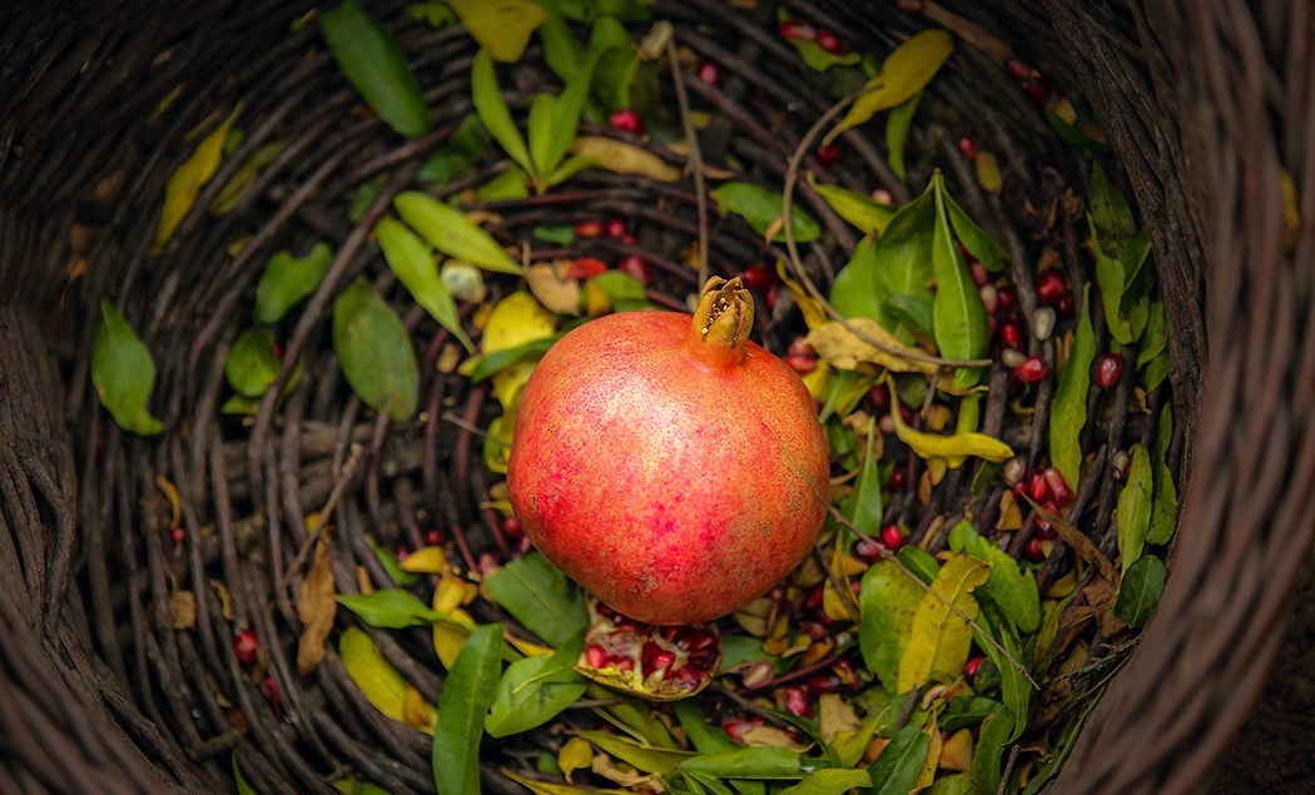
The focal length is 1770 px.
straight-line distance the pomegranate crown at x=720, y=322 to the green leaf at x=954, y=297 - 9.3 centimetres
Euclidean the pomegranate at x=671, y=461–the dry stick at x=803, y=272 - 9.8 centimetres
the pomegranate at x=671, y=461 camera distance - 48.4 centimetres
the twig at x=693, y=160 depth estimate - 57.3 centimetres
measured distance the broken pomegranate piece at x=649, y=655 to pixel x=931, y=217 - 16.0 centimetres
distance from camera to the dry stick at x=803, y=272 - 55.2 centimetres
